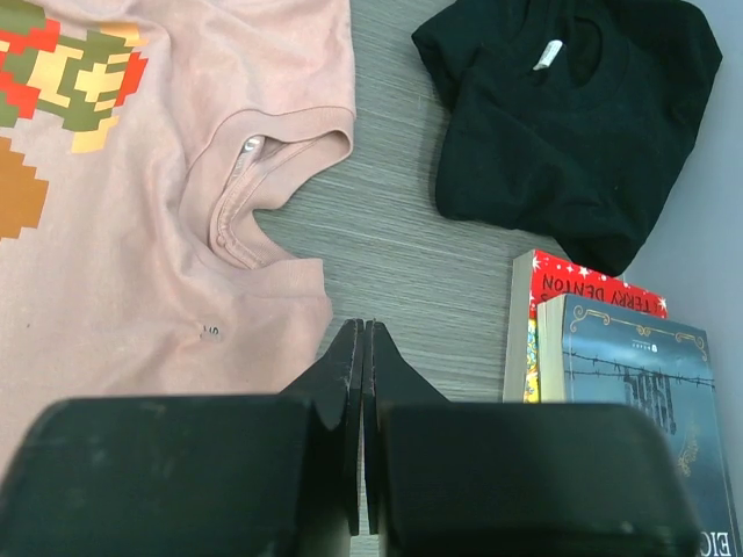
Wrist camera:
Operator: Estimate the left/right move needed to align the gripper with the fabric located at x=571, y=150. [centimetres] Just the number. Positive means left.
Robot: -14.3
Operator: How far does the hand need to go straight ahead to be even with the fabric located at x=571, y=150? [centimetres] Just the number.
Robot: 19.4
